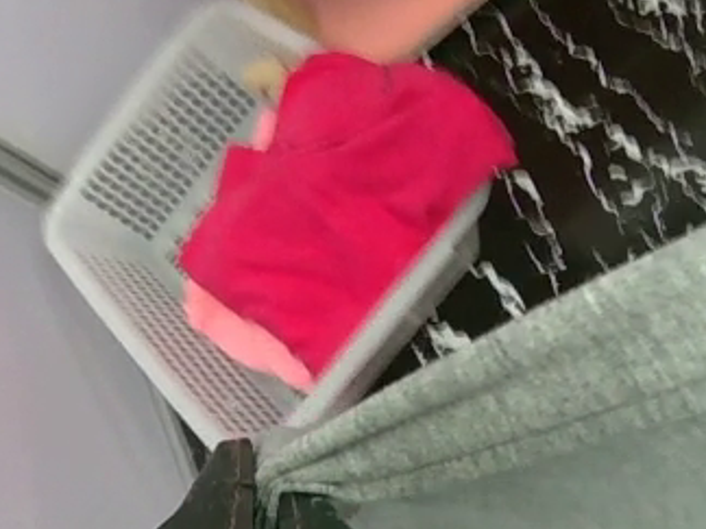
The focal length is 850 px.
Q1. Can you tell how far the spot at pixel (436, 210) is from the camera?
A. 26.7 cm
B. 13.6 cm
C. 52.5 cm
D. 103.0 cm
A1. C. 52.5 cm

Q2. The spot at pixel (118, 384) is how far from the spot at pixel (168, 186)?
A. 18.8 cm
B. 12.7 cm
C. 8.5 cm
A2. A. 18.8 cm

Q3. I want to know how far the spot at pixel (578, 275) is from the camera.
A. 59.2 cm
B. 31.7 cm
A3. A. 59.2 cm

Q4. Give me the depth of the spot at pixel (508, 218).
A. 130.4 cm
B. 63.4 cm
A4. B. 63.4 cm

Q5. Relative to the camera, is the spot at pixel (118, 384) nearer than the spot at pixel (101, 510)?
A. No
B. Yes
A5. A. No

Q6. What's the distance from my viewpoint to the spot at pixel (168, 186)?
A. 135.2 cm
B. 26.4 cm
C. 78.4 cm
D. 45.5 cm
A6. C. 78.4 cm

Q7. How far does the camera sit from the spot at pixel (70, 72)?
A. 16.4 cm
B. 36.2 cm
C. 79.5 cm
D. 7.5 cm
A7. C. 79.5 cm

